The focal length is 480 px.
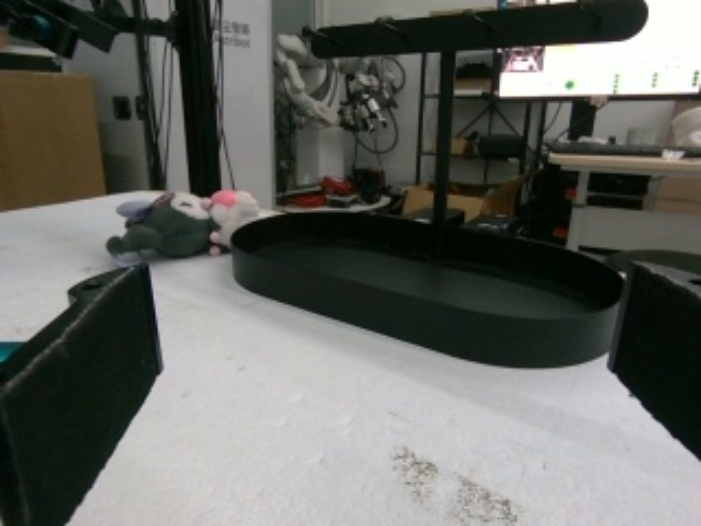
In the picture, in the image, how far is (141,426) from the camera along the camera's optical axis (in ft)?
0.672

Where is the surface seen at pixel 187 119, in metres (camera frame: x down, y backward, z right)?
(-0.457, -1.493, -0.520)

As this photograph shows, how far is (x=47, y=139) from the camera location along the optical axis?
1757mm

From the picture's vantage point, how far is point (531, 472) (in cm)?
18.6

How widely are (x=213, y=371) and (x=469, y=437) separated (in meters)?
0.132

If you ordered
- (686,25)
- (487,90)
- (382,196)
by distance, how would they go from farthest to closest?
(382,196)
(487,90)
(686,25)

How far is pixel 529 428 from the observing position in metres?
0.210

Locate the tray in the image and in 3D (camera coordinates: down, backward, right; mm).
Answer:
(439, 318), at (31, -266, 49)

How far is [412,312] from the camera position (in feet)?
0.900

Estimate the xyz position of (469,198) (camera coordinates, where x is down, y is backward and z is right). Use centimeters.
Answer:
(-34.5, -256.5, 63.3)

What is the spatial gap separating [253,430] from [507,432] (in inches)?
4.32

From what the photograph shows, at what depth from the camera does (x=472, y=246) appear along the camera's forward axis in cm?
40.6

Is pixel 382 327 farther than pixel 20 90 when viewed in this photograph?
No

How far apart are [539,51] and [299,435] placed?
1.684 m

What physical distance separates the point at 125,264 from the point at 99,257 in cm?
3.4

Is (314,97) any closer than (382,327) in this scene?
No

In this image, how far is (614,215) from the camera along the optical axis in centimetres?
168.1

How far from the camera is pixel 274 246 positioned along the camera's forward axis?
449mm

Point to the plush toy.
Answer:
[176,229]
